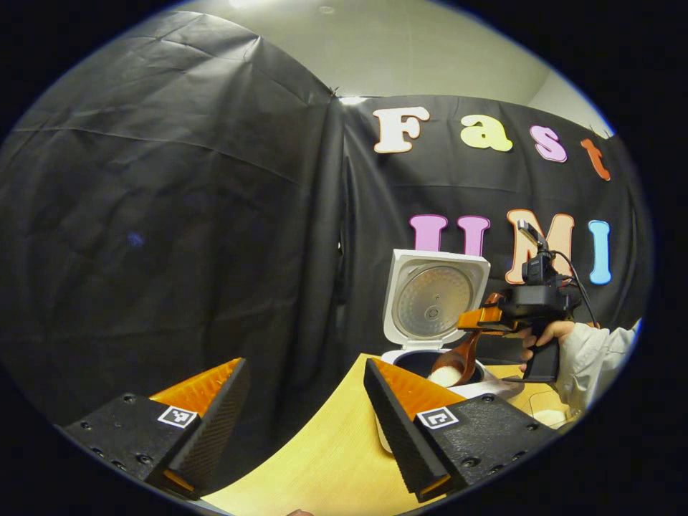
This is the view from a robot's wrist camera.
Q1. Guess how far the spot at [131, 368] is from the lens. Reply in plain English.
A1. In this image, the depth of the spot at [131, 368] is roughly 0.206 m.

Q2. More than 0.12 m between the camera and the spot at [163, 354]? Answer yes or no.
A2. yes

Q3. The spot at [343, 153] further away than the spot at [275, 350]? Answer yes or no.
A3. yes

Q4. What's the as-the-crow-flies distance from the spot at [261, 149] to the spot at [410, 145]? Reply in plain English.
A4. Taking depth into account, the spot at [261, 149] and the spot at [410, 145] are 0.692 m apart.

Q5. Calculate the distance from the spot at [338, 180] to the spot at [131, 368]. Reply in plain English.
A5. Measured point to point, the spot at [338, 180] and the spot at [131, 368] are 0.928 m apart.

